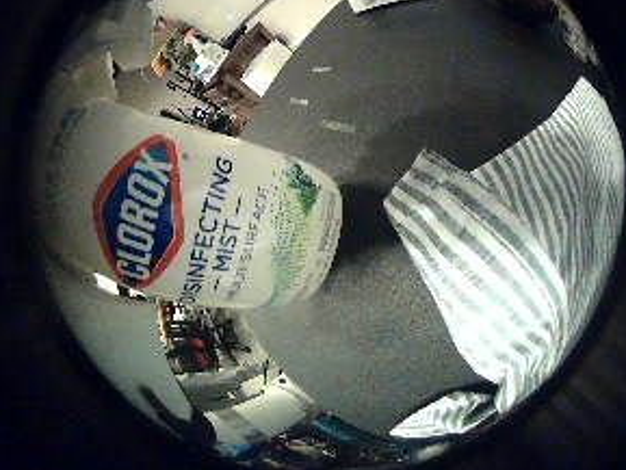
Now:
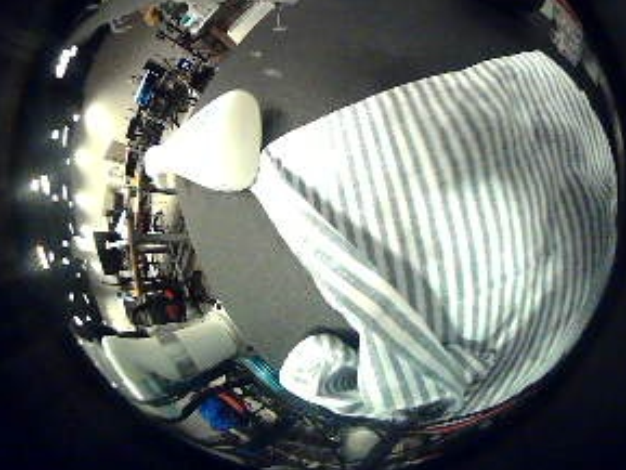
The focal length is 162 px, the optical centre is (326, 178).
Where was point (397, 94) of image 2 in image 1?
[514, 154]
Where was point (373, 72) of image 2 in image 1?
[479, 126]
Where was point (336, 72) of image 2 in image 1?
[436, 126]
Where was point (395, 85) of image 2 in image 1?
[505, 142]
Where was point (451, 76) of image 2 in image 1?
[543, 127]
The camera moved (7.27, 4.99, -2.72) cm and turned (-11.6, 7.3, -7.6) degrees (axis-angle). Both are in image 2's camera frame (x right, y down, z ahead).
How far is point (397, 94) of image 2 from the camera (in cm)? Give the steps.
Match in image 1: (514, 154)
Lens distortion: too large to triangulate
Estimated depth ≈ 11.0 cm
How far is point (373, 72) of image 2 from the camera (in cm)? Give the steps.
Match in image 1: (479, 126)
Lens distortion: too large to triangulate
Estimated depth ≈ 12.6 cm
